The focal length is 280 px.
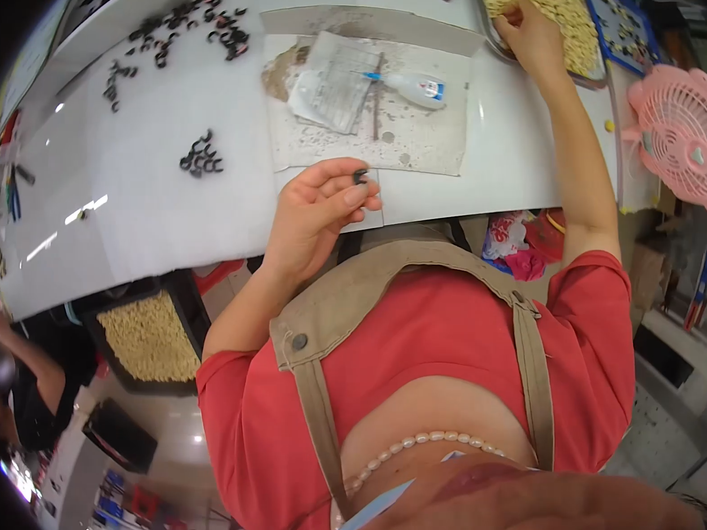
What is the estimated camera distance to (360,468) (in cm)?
14.5

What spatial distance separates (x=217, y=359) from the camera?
279 millimetres

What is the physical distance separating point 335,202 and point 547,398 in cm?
21.6

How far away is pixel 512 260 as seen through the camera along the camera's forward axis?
616mm

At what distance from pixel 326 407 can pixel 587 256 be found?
282mm

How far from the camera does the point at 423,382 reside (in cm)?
18.7

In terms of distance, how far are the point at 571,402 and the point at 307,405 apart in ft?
0.62

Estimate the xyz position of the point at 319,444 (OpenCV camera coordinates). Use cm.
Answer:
(-2.3, 11.0, 14.4)

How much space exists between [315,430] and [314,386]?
3.1 cm

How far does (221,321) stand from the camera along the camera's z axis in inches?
11.98

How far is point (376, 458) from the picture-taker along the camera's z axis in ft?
0.49

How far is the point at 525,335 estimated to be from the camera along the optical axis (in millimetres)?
172

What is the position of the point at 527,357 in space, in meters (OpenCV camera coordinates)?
(0.123, 0.066, 0.161)

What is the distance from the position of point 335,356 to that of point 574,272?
0.806 feet

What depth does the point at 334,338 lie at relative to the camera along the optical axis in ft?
0.64

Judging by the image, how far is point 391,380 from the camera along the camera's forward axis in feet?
0.60

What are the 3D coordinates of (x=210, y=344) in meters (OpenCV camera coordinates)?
(-0.185, 0.099, 0.311)
